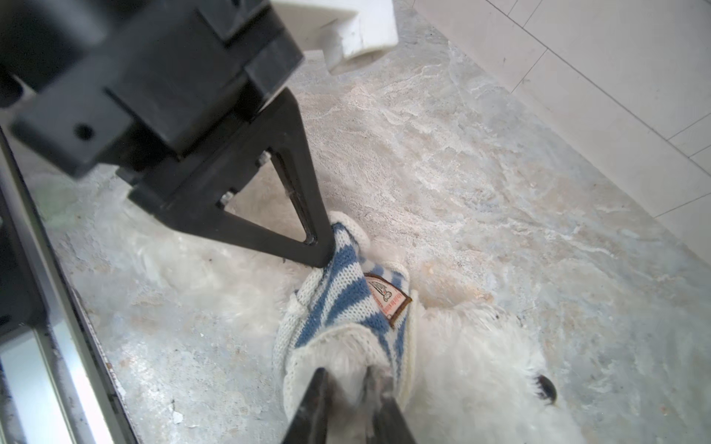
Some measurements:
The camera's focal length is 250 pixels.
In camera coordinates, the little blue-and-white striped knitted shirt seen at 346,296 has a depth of 5 inches.
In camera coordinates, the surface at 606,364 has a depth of 11 inches.
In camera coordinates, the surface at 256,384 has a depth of 8 inches.
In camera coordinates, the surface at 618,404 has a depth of 11 inches.
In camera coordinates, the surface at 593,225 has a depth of 15 inches.
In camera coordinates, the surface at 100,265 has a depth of 9 inches.
